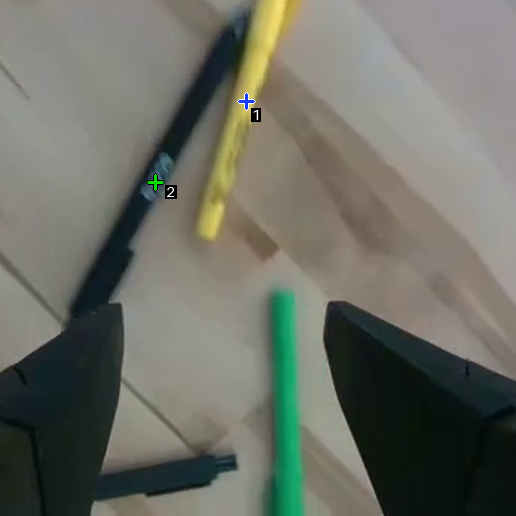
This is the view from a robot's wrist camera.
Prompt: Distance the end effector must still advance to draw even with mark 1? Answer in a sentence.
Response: For the fingertips to be even with mark 1, the arm must advance 9.8 cm.

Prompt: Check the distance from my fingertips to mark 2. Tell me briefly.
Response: Right now, mark 2 is 9.6 cm from the gripper tips.

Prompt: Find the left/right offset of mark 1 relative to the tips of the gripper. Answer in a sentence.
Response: The lateral offset of mark 1 from the gripper fingertips is 1.1 cm right.

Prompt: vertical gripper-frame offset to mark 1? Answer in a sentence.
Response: Aligning the fingers with mark 1, as seen in the wrist camera, takes a vertical move of 4.3 cm up.

